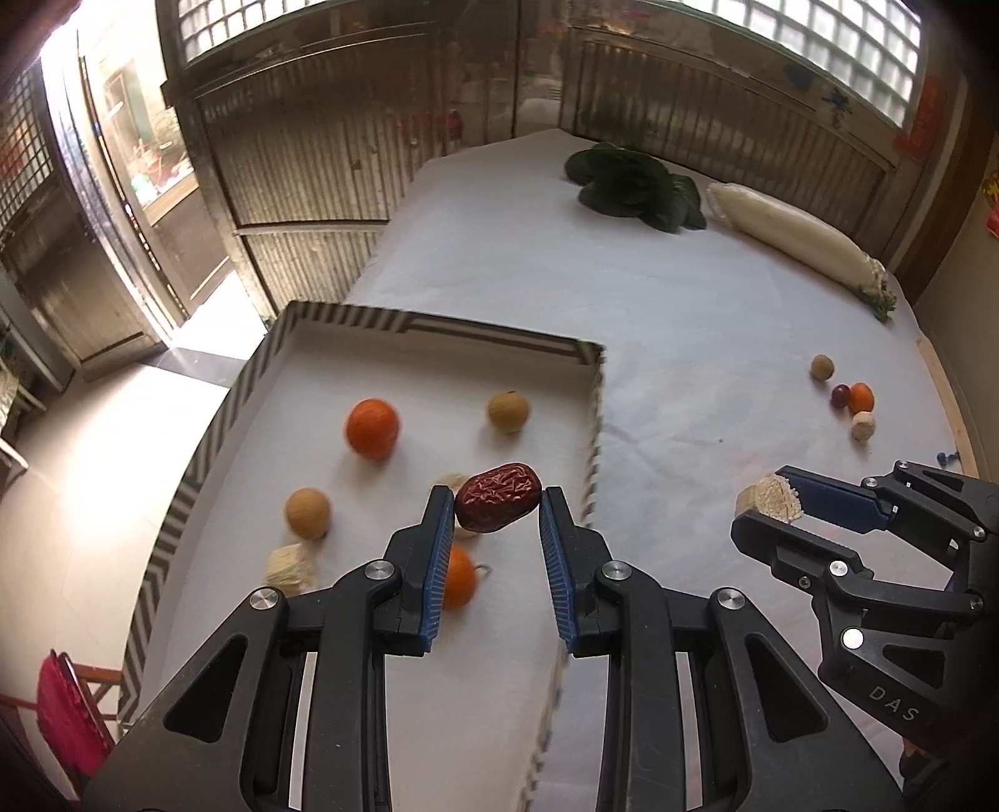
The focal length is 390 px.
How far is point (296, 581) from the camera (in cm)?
15.2
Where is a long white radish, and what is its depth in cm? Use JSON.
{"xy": [800, 235], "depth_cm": 33.8}
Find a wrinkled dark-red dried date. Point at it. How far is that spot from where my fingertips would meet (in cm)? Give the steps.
Where the fingertips would meet: pixel (493, 507), depth ≈ 13.1 cm
Wrinkled dark-red dried date: pixel (498, 497), depth ≈ 11.5 cm
Forward = object depth - fingertip depth = 11.5 - 13.1 = -1.6 cm
Right of the fingertips ≈ 0.1 cm
Down from the fingertips ≈ -0.7 cm
Distance = √(forward² + right² + down²) = √((-1.6)² + 0.1² + (-0.7)²) = 1.7 cm
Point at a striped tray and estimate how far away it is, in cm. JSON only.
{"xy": [437, 328], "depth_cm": 24.4}
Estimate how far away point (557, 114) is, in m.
0.483
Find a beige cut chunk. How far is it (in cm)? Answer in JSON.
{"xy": [770, 498], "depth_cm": 12.0}
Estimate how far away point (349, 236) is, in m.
0.788
